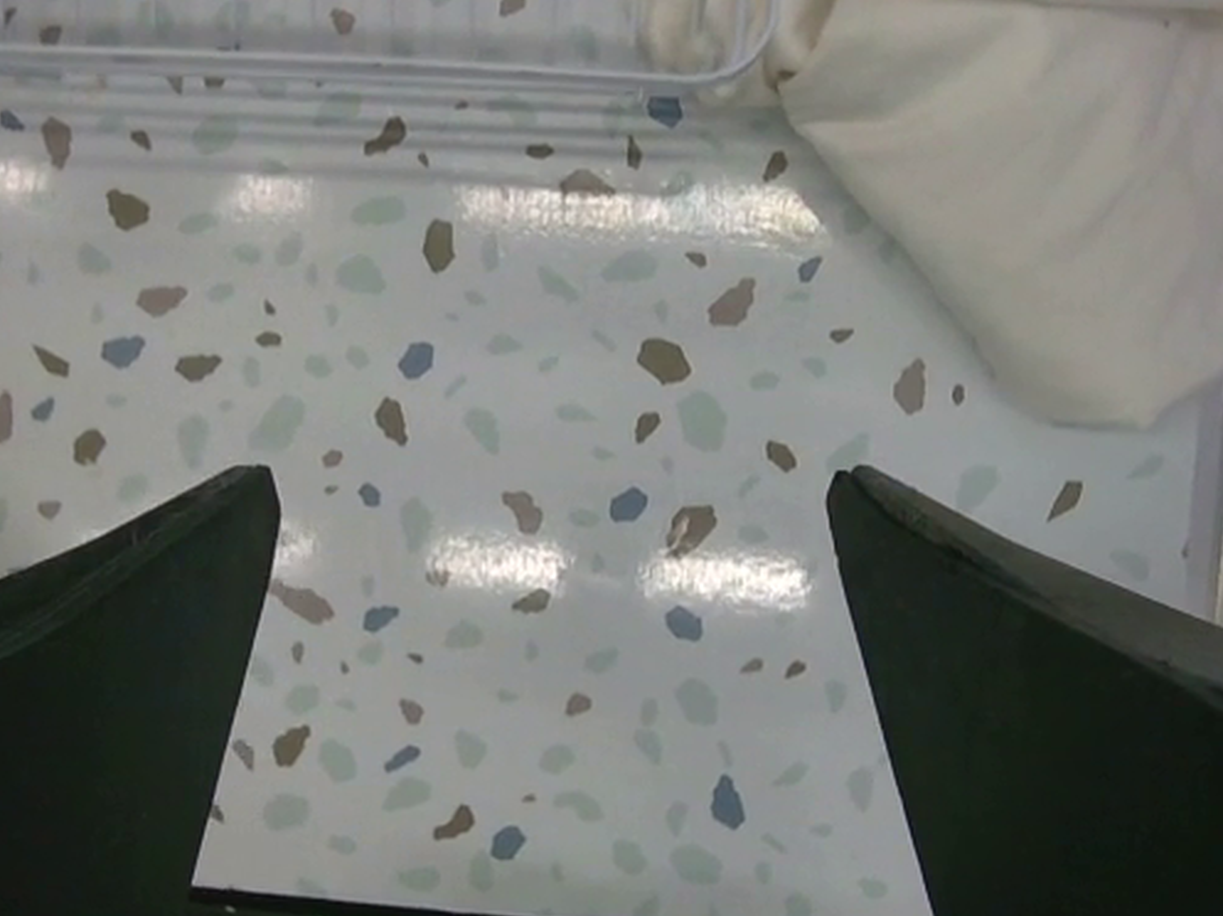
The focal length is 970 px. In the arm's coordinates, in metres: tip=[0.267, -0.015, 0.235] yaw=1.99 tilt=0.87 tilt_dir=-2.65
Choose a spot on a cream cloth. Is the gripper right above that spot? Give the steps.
Cream cloth: pixel (1049, 43)
Spot straight below the gripper: (602, 410)
Gap right in the picture: about 0.142 m
Gap up in the picture: about 0.118 m
Picture right, in the arm's axes = (cos(yaw), sin(yaw)) = (cos(1.99), sin(1.99)) = (-0.407, 0.913)
Picture up, in the arm's axes = (-sin(yaw), cos(yaw)) = (-0.913, -0.407)
Move = gap right * picture right + gap up * picture up = 0.142 * (-0.407, 0.913) + 0.118 * (-0.913, -0.407) = (-0.166, 0.082) m
Goal = tip + move = (0.267, -0.015) + (-0.166, 0.082) = (0.101, 0.067) m
Distance to move = sqrt((-0.166)^2 + 0.082^2) = 0.185 m
Lined up (within 0.02 m)? 0.185 >= 0.02, so no
